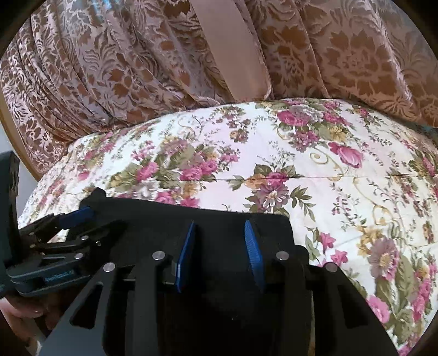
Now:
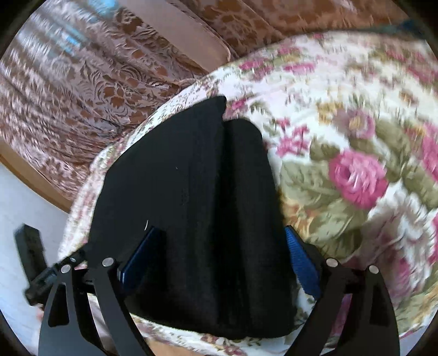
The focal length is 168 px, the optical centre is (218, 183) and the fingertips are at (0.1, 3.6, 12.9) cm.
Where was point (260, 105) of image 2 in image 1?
[303, 198]
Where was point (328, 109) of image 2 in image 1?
[370, 236]
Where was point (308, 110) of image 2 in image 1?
[352, 232]
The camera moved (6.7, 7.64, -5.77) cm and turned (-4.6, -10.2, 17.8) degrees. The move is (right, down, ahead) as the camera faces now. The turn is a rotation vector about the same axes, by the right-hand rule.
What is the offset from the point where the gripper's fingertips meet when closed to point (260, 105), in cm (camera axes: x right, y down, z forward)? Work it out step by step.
Match in image 1: (303, 198)
Lens distortion: large, but it has little effect on this depth
With the camera's turn undone = (303, 198) rotated by (4.6, 10.2, -17.8) degrees = (343, 151)
Disparity in x = 343 - 260 = 83 px
Pixels from centre = 343 - 218 = 125 px
Depth = (focal length * move right - pixels from centre * move ahead) / disparity = (168 * 6.7 - 125 * (-5.77)) / 83 = (1125.6 - (-721.25)) / 83 = 1846.85 / 83 = 22.3 cm
Right of the camera ≈ 6.2 cm
Down from the camera ≈ -11.5 cm
From the fingertips = (right, down, depth) - fingertips = (6.2, -11.5, 22.3) - (0.1, 3.6, 12.9) = (6.1, -15.1, 9.4) cm
Would closing now pinch that exact spot? no
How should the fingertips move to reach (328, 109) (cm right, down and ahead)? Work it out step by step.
Match in image 1: (370, 236)
Lens distortion: too large to triangulate
Depth by eye ≈ 14.8 cm
Right of the camera ≈ 12.7 cm
Down from the camera ≈ -8.5 cm
From the fingertips = (right, down, depth) - fingertips = (12.7, -8.5, 14.8) - (0.1, 3.6, 12.9) = (12.6, -12.1, 1.9) cm
Would closing now pinch that exact spot? no
